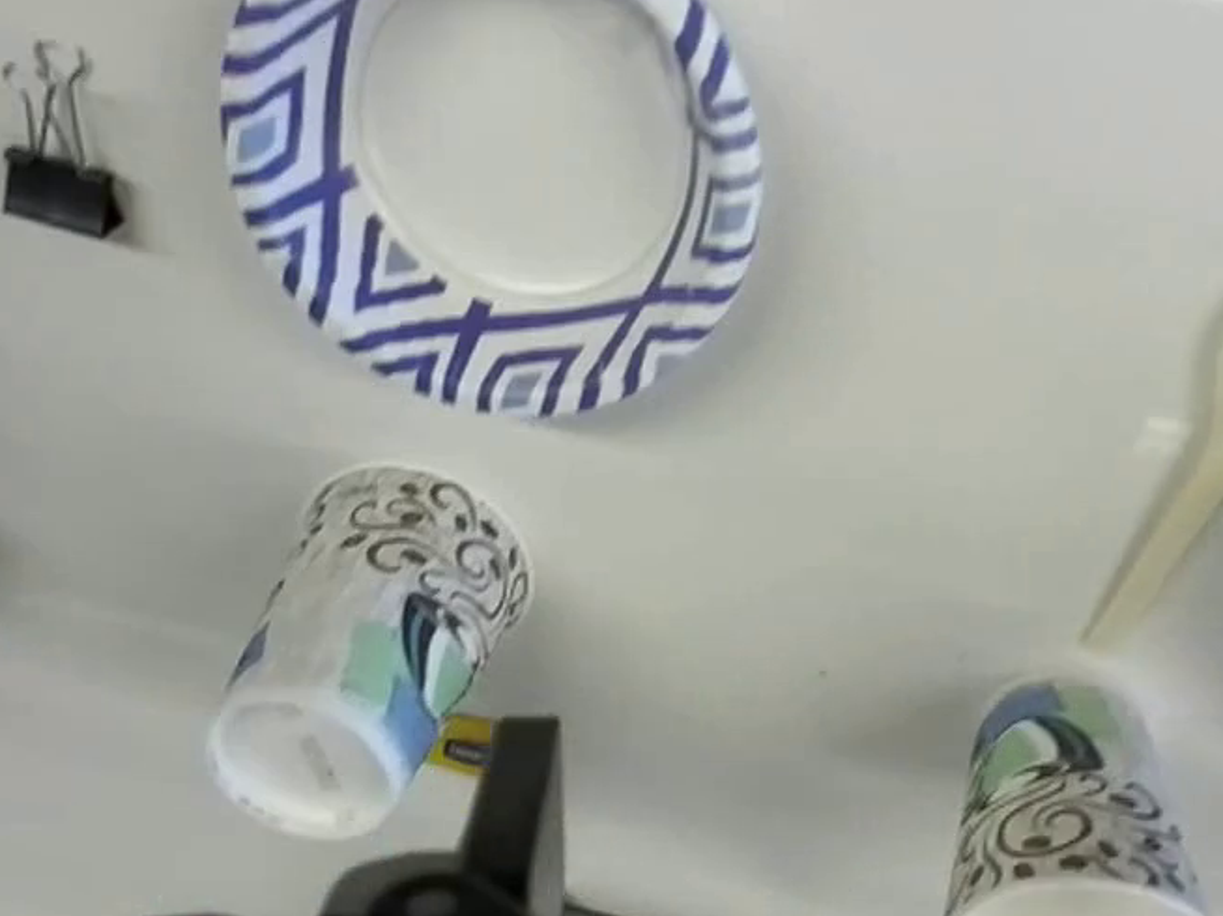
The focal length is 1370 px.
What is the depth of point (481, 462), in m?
0.470
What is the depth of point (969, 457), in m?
0.436
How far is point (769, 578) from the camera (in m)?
0.480
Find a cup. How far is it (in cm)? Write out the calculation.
Position in the image: (399, 597)
Edges: (248, 811), (464, 486)
Apparent size = √((464 − 248)² + (811 − 486)²) = 390 px
Physical size ≈ 12.9 cm
Distance from the camera = focal length × physical size / apparent size = 1370 × 12.9 / 390 = 45.3 cm
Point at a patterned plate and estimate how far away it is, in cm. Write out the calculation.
Position in the image: (507, 354)
Edges: (229, 162), (760, 162)
Apparent size = 760 − 229 = 531 px
Physical size ≈ 14.8 cm
Distance from the camera = focal length × physical size / apparent size = 1370 × 14.8 / 531 = 38.2 cm
